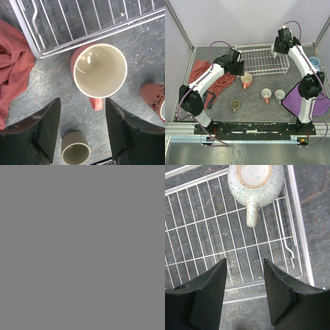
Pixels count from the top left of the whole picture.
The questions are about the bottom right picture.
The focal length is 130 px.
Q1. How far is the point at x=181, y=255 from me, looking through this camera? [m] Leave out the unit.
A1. 0.380

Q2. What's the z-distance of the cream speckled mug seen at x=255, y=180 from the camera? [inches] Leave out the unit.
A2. 7.8

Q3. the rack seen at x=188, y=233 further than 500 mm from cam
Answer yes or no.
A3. No.

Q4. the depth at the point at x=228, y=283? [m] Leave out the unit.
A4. 0.370

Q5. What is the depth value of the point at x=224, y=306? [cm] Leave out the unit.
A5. 38.0

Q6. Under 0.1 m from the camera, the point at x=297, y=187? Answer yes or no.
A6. No.

